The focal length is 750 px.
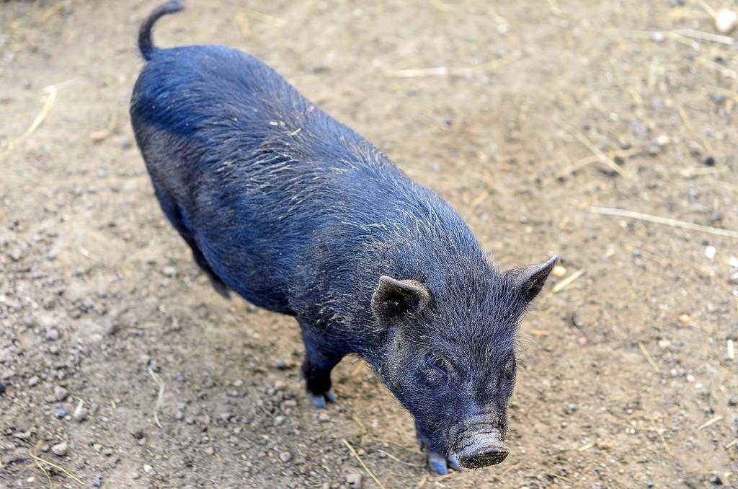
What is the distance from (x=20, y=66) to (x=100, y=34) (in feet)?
2.52

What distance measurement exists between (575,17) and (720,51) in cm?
131

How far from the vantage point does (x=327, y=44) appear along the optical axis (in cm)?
677

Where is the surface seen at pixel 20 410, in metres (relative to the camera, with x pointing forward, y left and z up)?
(3.97, 1.85, -0.88)

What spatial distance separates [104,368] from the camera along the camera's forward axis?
435 centimetres

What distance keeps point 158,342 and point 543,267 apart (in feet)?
8.09

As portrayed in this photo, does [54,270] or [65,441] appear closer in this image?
[65,441]

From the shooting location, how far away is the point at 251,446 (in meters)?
4.12

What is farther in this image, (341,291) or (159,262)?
(159,262)

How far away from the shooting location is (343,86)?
6363mm

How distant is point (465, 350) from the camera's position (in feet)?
10.5

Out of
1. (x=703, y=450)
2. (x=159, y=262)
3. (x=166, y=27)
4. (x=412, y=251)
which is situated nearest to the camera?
(x=412, y=251)

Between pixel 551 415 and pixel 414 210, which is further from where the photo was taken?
pixel 551 415

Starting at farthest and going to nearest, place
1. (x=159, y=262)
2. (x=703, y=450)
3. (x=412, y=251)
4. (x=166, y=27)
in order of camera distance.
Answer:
(x=166, y=27) > (x=159, y=262) > (x=703, y=450) > (x=412, y=251)

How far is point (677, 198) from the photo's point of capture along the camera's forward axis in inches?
220

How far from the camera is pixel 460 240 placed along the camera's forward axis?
351 cm

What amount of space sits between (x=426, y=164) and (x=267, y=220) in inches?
85.5

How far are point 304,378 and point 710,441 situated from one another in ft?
7.58

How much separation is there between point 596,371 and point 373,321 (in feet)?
5.84

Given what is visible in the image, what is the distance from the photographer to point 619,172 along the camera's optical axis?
577 cm

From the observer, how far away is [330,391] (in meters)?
4.42

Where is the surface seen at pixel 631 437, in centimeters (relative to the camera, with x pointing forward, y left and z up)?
(423, -148, -109)

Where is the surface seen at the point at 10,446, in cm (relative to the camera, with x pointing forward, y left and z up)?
(378, 181, -102)
